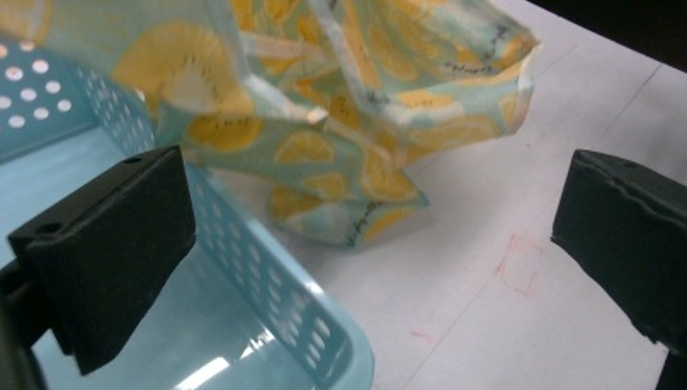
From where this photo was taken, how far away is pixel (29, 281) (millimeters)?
56 mm
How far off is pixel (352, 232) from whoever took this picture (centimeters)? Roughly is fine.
25 cm
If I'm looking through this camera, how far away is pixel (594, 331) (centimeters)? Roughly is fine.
24 cm
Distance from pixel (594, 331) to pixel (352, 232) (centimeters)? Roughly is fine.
17 cm
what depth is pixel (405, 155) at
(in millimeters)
225 mm
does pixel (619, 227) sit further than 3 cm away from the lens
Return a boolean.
true
